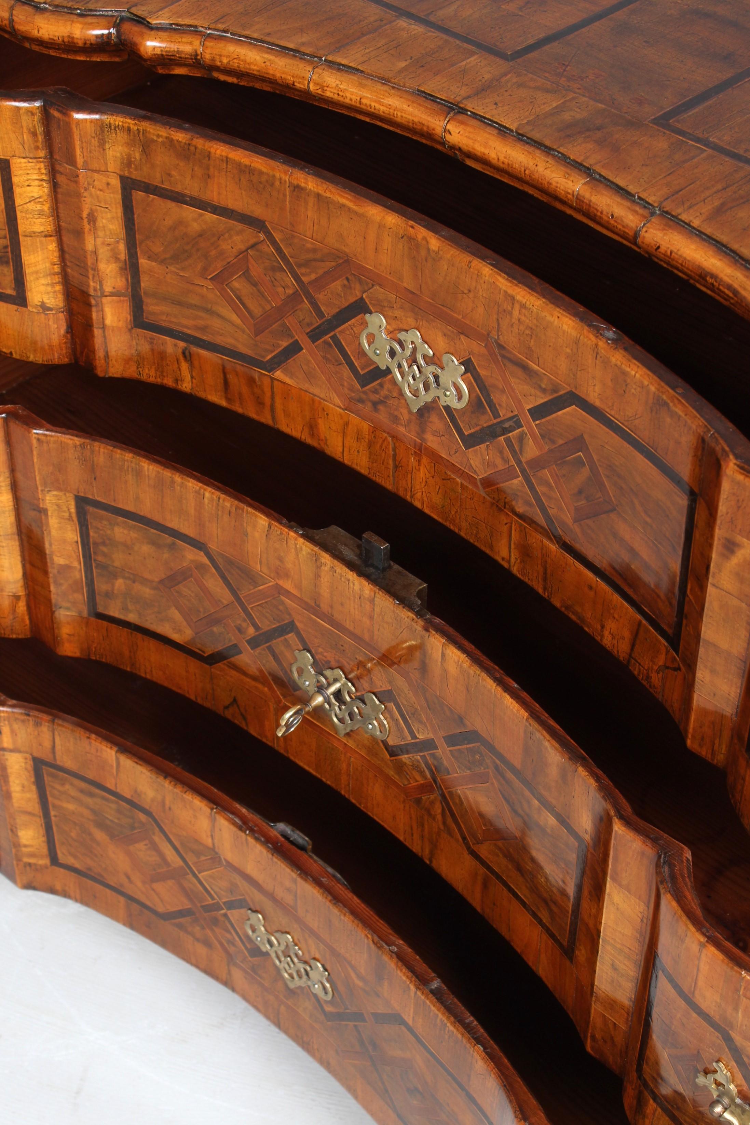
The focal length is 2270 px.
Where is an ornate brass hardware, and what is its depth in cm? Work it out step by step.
Pixel: (333, 701)
Edges: (289, 669), (388, 728)
Size in pixels = sqrt((388 - 289)^2 + (728 - 669)^2) = 115 px
True size ≈ 8.5 cm
Distance = focal length * true size / size in pixels = 2270 * 8.5 / 115 = 167.8 cm
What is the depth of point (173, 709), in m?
1.912
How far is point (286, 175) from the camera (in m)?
1.548
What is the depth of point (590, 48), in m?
1.549
